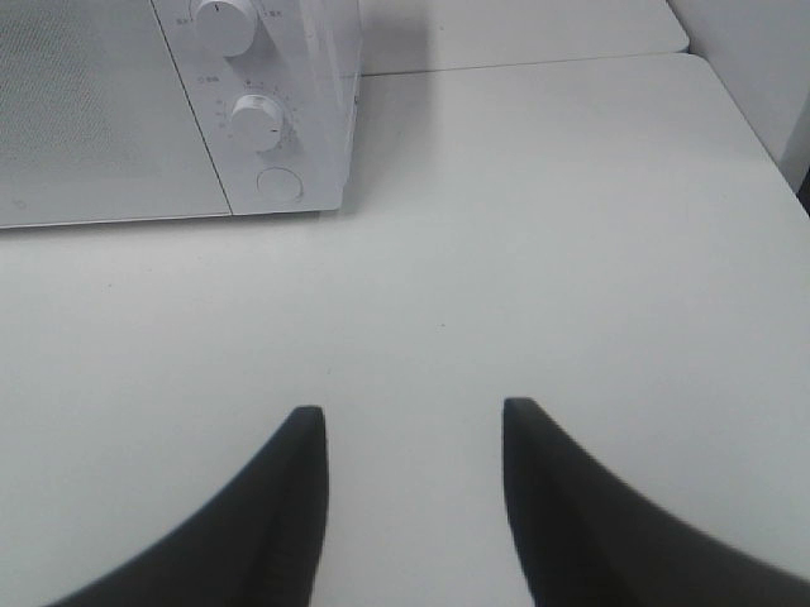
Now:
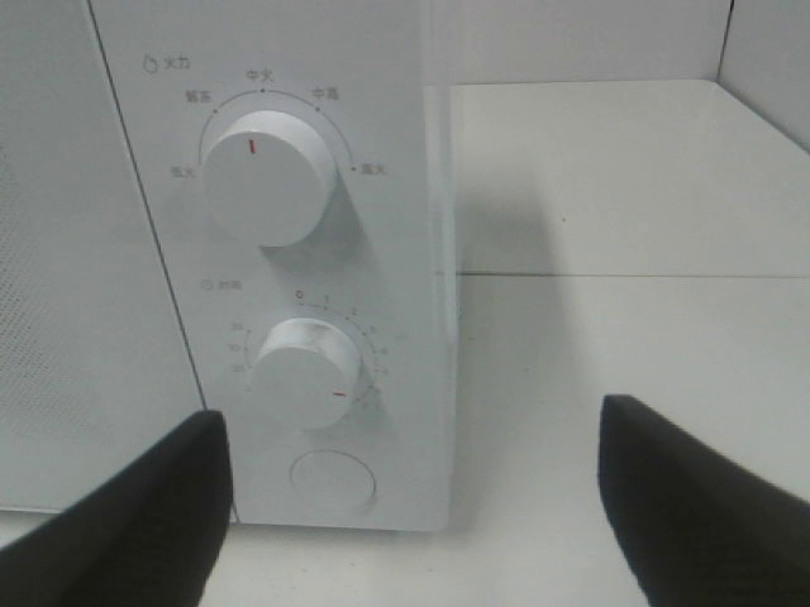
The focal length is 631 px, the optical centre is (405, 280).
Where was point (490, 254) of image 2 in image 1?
[385, 58]
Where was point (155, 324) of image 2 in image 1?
[176, 103]
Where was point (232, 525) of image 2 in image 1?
[230, 222]
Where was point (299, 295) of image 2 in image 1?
[248, 82]
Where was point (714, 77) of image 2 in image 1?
out of view
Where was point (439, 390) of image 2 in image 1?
[326, 129]
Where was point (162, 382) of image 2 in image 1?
[184, 135]
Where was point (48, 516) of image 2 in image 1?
[125, 226]
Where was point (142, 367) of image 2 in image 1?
[172, 127]
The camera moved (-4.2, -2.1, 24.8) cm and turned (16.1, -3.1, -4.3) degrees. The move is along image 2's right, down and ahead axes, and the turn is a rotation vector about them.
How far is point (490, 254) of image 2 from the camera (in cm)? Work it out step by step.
Same point in image 1: (385, 58)
Lens distortion: small
Without the rotation = (385, 58) rotated by (-16.1, 3.1, 4.3) degrees = (429, 244)
Disparity in x = 429 - 490 = -61 px
Pixels from centre = 429 - 405 = 24 px
Depth = (focal length * move right - pixels from centre * move ahead) / disparity = (631 * (-4.2) - 24 * 24.8) / (-61) = (-2650.2 - 595.2) / (-61) = -3245.4 / (-61) = 53.2 cm
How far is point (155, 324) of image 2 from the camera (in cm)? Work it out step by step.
Same point in image 1: (176, 103)
Lens distortion: small
Without the rotation = (176, 103) rotated by (-16.1, 3.1, 4.3) degrees = (229, 272)
Disparity in x = 229 - 155 = 74 px
Pixels from centre = 229 - 405 = -176 px
Depth = (focal length * move right - pixels from centre * move ahead) / disparity = (631 * (-4.2) - (-176) * 24.8) / 74 = (-2650.2 - (-4364.8)) / 74 = 1714.6 / 74 = 23.2 cm
